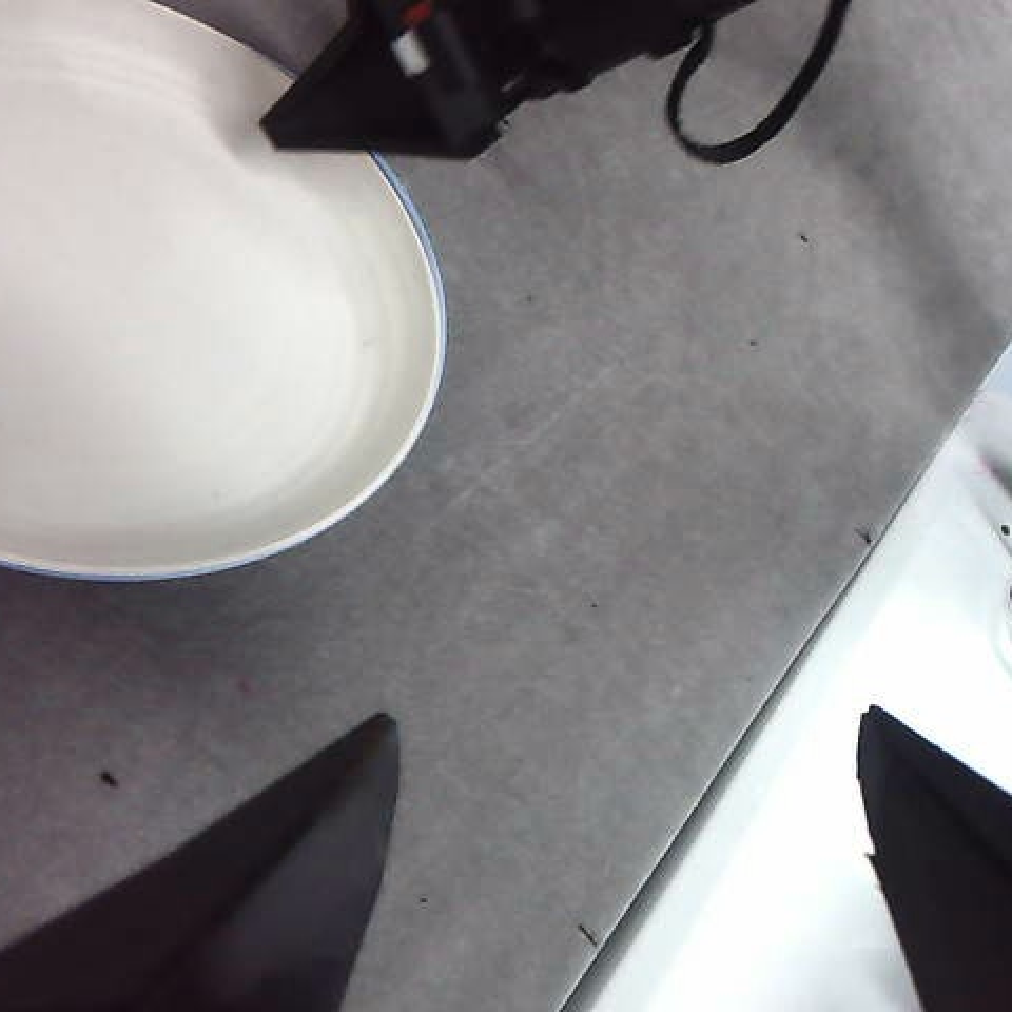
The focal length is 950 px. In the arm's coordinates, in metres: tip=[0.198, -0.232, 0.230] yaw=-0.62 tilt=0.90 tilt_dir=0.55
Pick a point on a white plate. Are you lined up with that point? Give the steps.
White plate: at (152, 338)
Where the gripper would land if it went straight down: (333, 870)
Gap right in the image ≈ -0.081 m
Gap up in the image ≈ 0.153 m
Image right, in the arm's axes = (cos(yaw), sin(yaw)) = (cos(-0.62), sin(-0.62)) = (0.814, -0.581)
Image up, in the arm's axes = (-sin(yaw), cos(yaw)) = (0.581, 0.814)
Move = gap right × image right + gap up × image up = -0.081 × (0.814, -0.581) + 0.153 × (0.581, 0.814) = (0.023, 0.172) m
New position = tip + move = (0.198, -0.232) + (0.023, 0.172) = (0.221, -0.060) m
Length of the move = √(0.023² + 0.172²) = 0.174 m
Lined up (within 0.02 m)? 0.174 ≥ 0.02, so no
